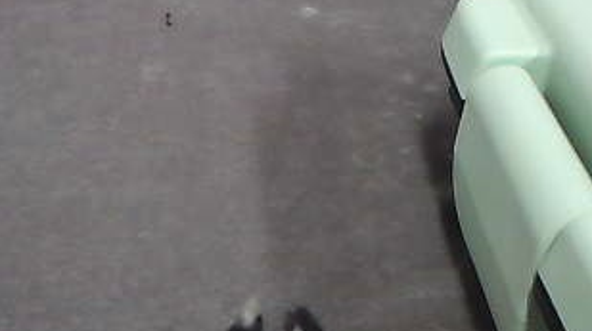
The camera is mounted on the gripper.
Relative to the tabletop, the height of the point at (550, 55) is 3.1 inches.
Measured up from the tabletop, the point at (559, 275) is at 2.7 inches.
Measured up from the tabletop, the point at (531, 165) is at 2.8 inches.
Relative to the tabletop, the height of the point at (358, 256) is 0.0 inches.
